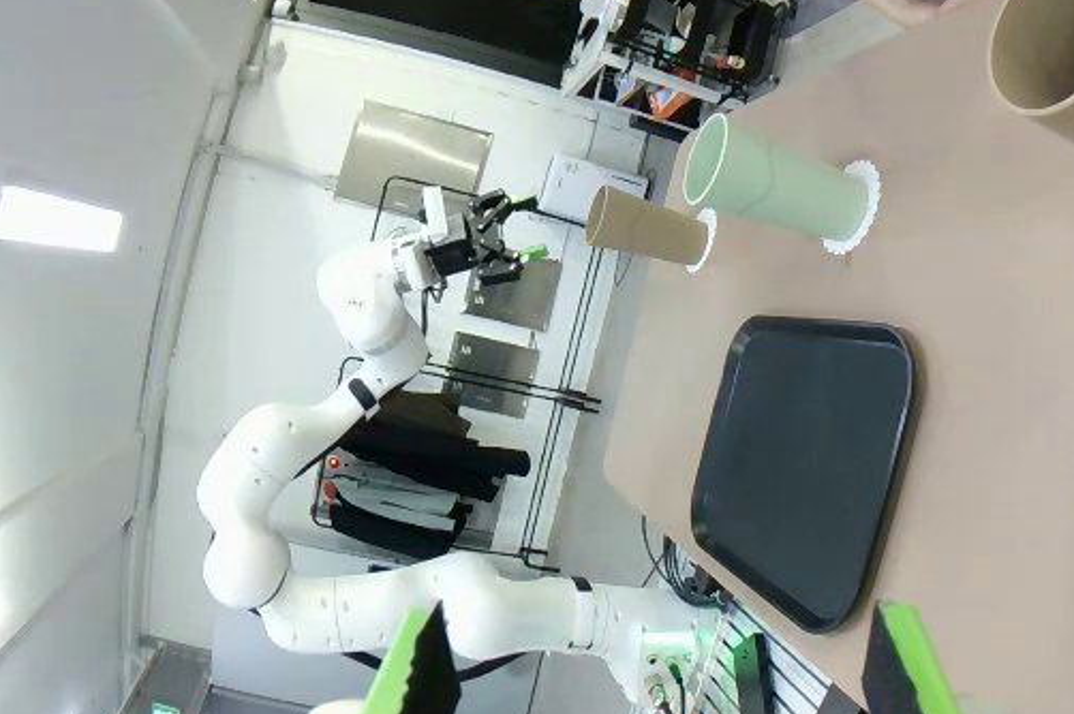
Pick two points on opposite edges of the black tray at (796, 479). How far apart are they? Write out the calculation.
Physical size: about 26.5 cm
Edge pixels: (767, 598), (836, 322)
Size in the image = sqrt((836 - 767)^2 + (598 - 322)^2) = 284 px
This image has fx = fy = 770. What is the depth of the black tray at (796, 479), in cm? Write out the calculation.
Depth = focal length * physical size / size in the image = 770 * 26.5 / 284 = 71.8 cm
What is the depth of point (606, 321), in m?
4.715
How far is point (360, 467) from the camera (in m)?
4.303
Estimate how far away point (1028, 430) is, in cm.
45.1
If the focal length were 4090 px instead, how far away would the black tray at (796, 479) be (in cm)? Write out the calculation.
Depth = focal length * physical size / size in the image = 4090 * 26.5 / 284 = 381.6 cm
